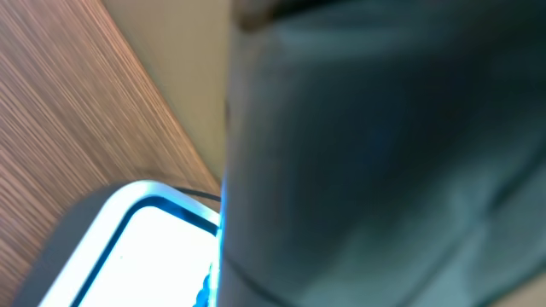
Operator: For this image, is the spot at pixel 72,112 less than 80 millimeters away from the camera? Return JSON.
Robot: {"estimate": false}
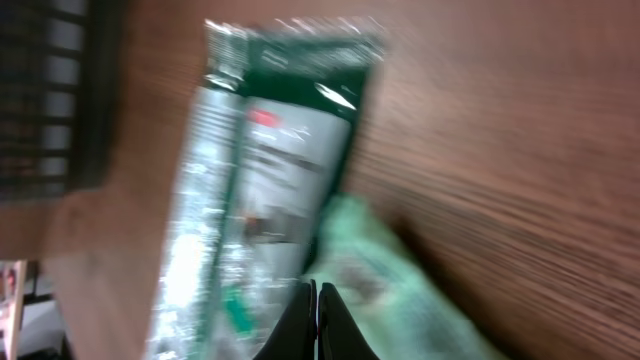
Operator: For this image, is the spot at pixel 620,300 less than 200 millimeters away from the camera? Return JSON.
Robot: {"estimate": true}
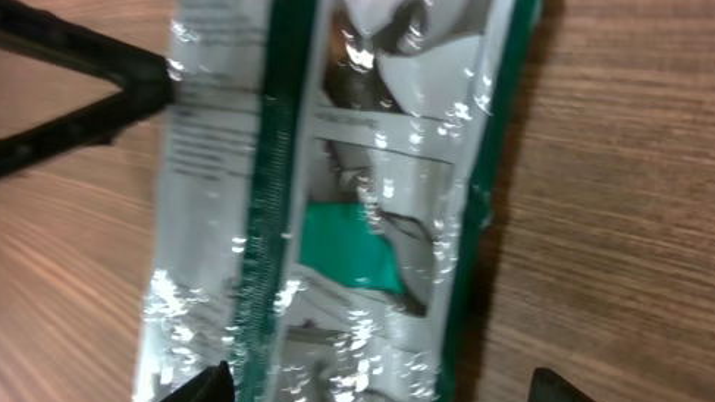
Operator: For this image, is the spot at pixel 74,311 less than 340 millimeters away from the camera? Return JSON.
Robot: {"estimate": true}
